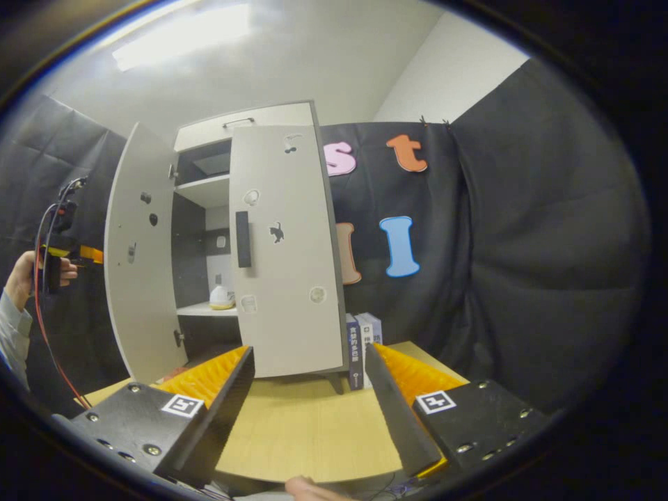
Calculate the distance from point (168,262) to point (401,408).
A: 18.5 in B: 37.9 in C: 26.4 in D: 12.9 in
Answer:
C
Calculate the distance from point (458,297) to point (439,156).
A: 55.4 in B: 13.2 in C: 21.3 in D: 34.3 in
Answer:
D
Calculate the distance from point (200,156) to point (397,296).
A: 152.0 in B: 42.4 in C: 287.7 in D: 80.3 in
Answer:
B
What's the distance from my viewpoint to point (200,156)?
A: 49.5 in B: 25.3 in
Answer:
B
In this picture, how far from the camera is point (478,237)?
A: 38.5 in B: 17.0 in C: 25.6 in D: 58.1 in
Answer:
A
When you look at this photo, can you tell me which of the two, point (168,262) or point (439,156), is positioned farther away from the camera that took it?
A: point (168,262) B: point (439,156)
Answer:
B
